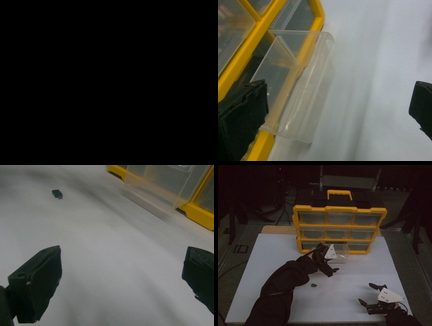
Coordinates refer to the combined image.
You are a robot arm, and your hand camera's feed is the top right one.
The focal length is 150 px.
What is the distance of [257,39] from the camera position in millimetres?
179

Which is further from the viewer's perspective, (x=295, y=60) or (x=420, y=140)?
(x=295, y=60)

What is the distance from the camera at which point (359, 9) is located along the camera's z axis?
12.54 inches

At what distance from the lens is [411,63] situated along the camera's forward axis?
22.6cm

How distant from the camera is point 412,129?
18.4 centimetres

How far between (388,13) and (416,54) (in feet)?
0.368

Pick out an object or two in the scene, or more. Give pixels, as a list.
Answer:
- drawer [297, 91]

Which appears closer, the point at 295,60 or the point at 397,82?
the point at 397,82

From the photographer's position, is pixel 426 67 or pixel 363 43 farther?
pixel 363 43

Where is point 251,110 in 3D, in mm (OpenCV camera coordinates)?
(-37, 15, 73)

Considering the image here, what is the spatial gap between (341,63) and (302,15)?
0.367ft

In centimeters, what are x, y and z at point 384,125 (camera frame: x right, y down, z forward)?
(8.0, 6.1, 19.5)

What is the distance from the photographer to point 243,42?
167 mm

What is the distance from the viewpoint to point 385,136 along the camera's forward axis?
18.8cm

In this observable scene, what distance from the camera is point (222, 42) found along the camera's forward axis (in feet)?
0.484

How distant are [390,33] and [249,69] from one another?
0.241 meters

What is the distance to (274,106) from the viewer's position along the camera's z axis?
22.4 cm

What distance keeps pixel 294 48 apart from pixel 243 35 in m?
0.087
